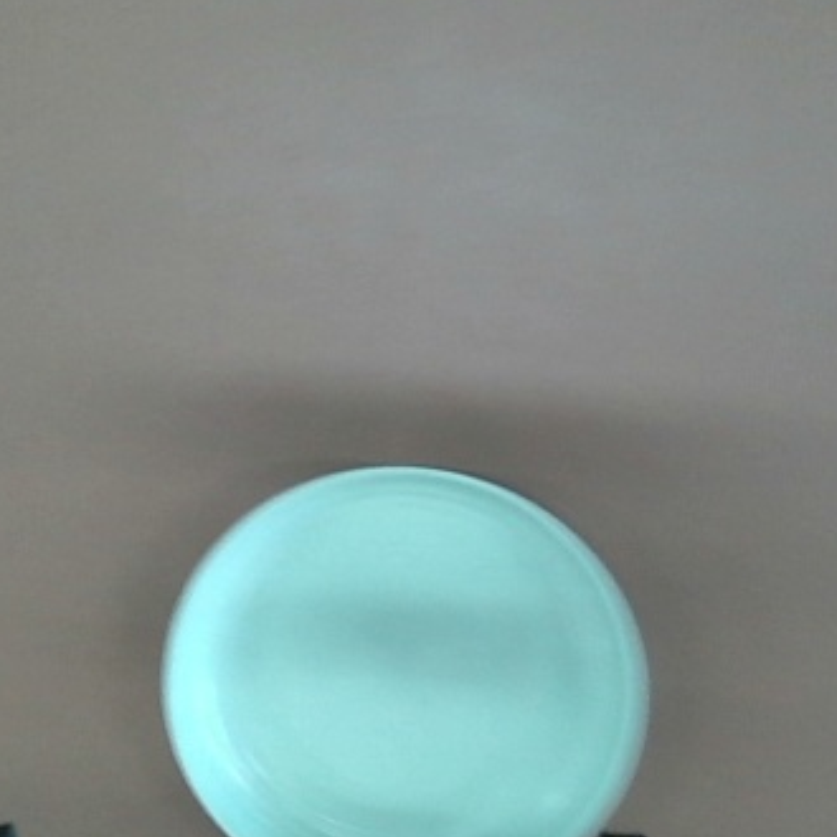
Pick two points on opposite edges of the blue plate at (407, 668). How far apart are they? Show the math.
Physical span ≈ 20.0 cm
Edge pixels: (166, 689), (645, 689)
Span in the image = 645 − 166 = 479 px
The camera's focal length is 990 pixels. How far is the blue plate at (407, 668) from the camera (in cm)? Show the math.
Distance from the camera = focal length × physical span / span in the image = 990 × 20.0 / 479 = 41.3 cm
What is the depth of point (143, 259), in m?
0.406
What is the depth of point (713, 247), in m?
0.386
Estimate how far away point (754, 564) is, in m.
0.412
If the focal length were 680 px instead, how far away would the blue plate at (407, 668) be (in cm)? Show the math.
Distance from the camera = focal length × physical span / span in the image = 680 × 20.0 / 479 = 28.4 cm
